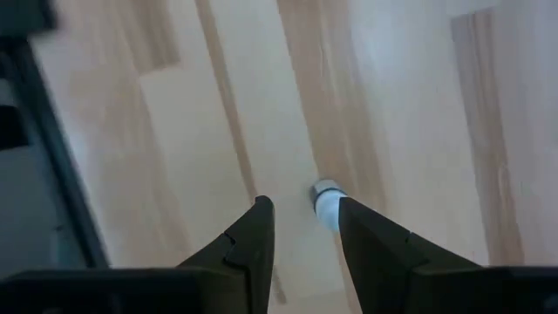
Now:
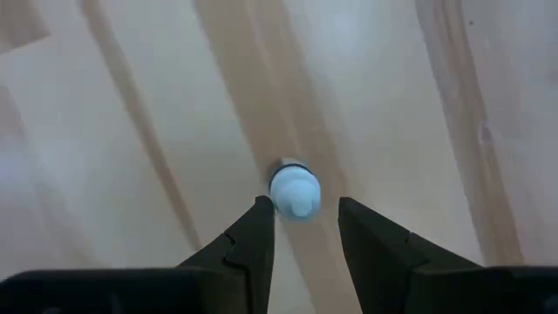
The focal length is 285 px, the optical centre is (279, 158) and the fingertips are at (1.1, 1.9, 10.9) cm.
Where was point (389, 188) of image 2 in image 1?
[417, 206]
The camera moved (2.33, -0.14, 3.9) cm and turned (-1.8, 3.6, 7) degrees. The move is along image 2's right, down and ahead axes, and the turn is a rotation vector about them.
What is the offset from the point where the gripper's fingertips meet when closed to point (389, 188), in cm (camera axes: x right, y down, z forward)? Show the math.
Same point in image 1: (417, 206)
Lens distortion: small, but the parallax is too slight for a reliable depth
Depth ≈ 13.8 cm
Right of the camera = (x − centre x) × depth / focal length = (389 − 279) × 13.8 / 285 = 5.3 cm
Down from the camera = (y − centre y) × depth / focal length = (188 − 158) × 13.8 / 285 = 1.5 cm
Offset = (right, down, depth) − fingertips = (5.3, 1.5, 13.8) − (1.1, 1.9, 10.9) = (4.2, -0.4, 2.9) cm
Between the fingers? no
